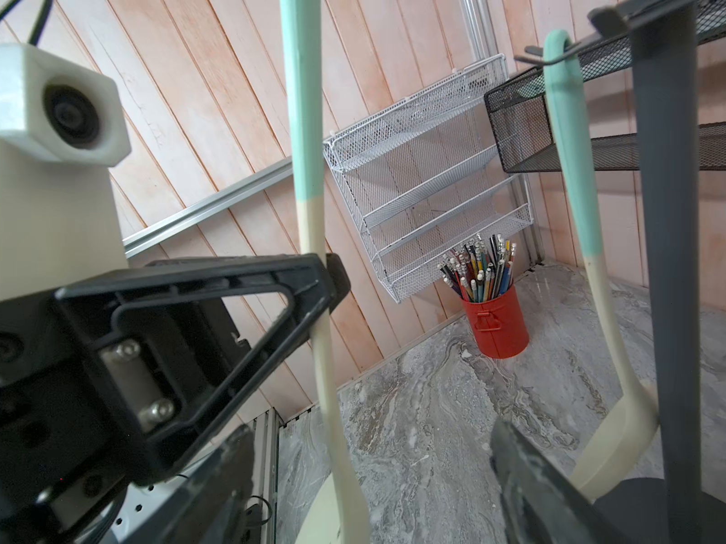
Input: By how much should the gripper move forward to bring its tips level with the teal handle near (x=565, y=89)?
Output: 0.10 m
Input: left/right distance from the fingertips to the teal handle near (x=565, y=89)
Output: right 0.09 m
